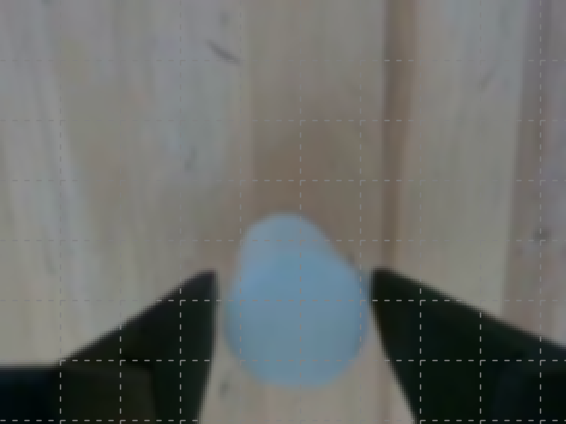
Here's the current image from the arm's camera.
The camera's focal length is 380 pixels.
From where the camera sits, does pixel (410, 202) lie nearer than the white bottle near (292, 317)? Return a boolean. False
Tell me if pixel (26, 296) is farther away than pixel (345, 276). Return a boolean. True
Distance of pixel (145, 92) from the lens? From the lens, pixel (145, 92) is about 13.2 cm away.
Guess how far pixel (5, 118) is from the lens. Pixel (5, 118) has a depth from the camera of 13.2 cm.
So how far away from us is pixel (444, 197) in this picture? The camera depth at pixel (444, 197) is 14.3 cm.
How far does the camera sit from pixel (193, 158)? The distance from the camera to pixel (193, 158) is 13.7 cm.
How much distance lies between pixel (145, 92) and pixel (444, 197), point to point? The vector from pixel (145, 92) to pixel (444, 197) has a length of 11.4 cm.
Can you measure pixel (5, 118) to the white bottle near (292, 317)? Pixel (5, 118) and the white bottle near (292, 317) are 12.8 cm apart.
